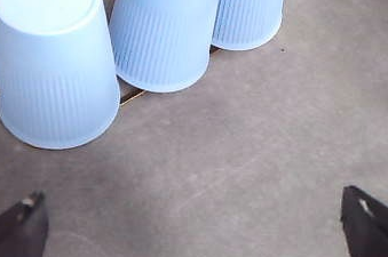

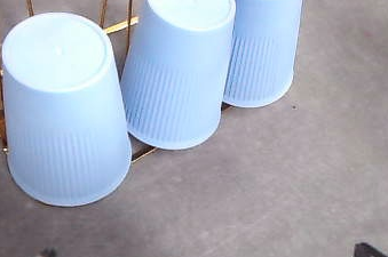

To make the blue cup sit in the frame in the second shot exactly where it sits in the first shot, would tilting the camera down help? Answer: Yes.
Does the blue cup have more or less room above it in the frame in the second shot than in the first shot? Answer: More.
